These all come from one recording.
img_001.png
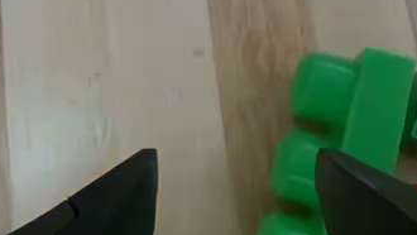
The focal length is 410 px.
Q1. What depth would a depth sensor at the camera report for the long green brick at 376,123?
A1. about 14.4 cm

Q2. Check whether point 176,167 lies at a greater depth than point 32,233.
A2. yep

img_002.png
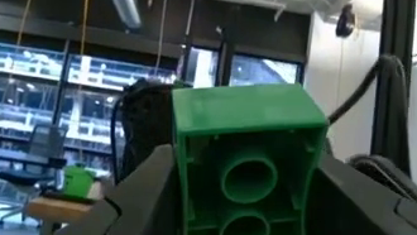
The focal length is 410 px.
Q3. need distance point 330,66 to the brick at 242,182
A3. about 434.6 cm

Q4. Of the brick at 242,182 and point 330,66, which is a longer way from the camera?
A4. point 330,66

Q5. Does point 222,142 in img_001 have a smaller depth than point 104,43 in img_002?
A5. yep

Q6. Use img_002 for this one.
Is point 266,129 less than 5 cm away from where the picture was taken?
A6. nope

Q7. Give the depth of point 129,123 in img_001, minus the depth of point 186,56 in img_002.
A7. -413.8 cm

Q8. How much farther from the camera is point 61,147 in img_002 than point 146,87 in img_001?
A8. 396.2 cm

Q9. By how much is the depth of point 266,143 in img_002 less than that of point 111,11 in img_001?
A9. 8.0 cm

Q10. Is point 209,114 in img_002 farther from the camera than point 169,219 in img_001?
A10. nope

